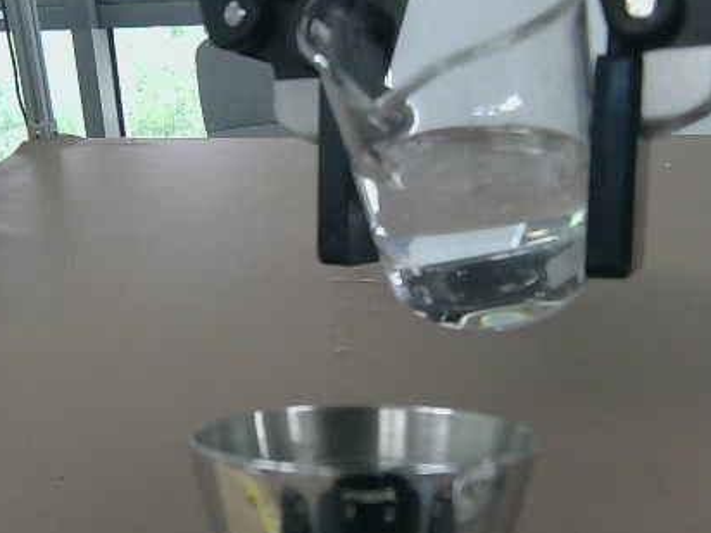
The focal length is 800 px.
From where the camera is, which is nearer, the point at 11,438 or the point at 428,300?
the point at 428,300

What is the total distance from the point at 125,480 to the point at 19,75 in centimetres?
83.7

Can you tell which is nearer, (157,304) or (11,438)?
(11,438)

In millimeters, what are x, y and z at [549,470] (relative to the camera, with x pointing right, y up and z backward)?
(106, -112, -449)

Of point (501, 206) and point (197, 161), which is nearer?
point (501, 206)

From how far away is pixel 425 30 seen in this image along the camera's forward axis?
0.134 meters

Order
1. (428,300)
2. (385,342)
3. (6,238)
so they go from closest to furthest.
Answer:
1. (428,300)
2. (385,342)
3. (6,238)

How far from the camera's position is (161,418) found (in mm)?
491

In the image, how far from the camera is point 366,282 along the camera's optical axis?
0.683m

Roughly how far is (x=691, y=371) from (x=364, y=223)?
44.2 cm

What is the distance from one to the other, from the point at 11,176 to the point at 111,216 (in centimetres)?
24.0

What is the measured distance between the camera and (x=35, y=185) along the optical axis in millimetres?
952

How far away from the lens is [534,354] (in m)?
0.571

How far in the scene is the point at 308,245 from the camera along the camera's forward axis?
764 mm

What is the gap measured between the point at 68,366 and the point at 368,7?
0.476m

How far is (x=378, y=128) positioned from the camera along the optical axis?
5.47 inches

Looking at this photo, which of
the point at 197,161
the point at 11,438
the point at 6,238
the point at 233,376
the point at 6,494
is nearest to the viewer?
the point at 6,494

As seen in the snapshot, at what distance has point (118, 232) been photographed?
0.803 metres

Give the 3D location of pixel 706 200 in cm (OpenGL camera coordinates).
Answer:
(36.4, 6.8, -87.3)

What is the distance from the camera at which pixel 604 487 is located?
43.7 cm

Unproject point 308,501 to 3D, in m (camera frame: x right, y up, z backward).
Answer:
(-0.013, -0.065, -0.222)

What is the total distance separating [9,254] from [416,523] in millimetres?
625

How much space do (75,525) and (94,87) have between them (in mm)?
2313
